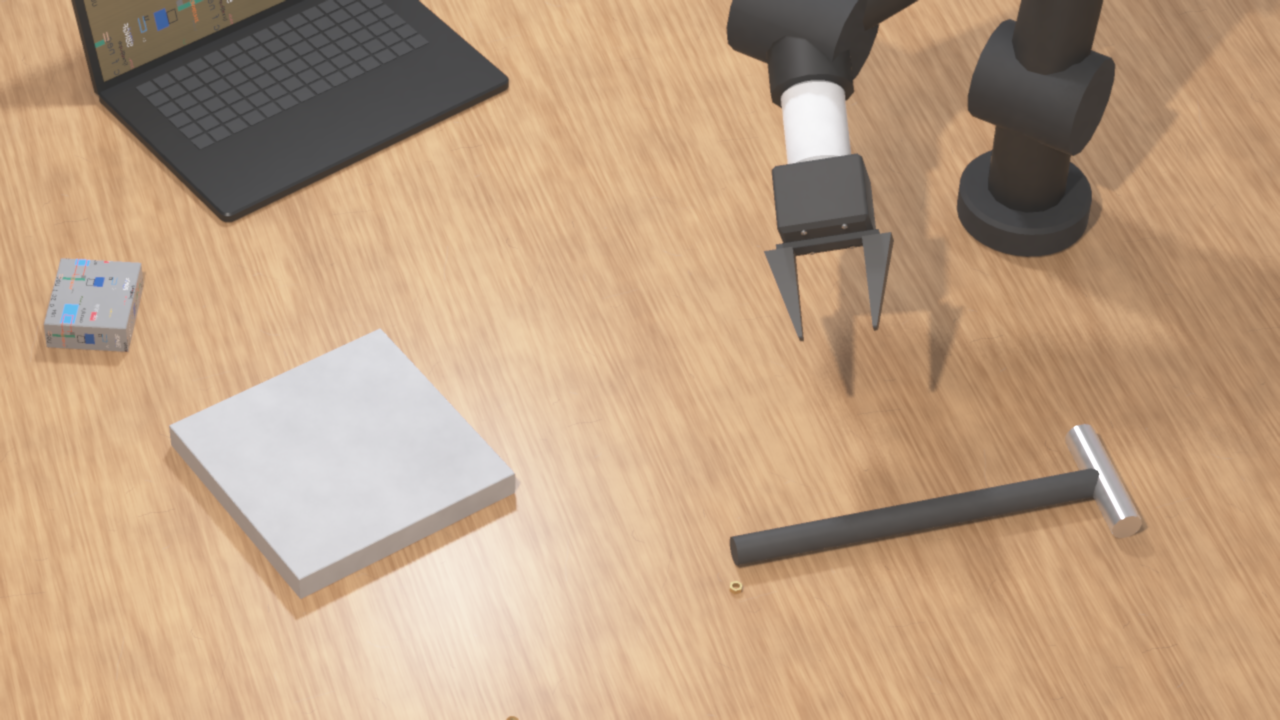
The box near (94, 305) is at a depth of 9.5 feet.
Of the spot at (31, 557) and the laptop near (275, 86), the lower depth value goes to the spot at (31, 557).
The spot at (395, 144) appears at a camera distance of 10.2 feet.
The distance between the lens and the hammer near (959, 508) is 9.0 feet.
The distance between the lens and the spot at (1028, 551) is 9.0 feet.
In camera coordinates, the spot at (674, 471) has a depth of 9.2 feet.
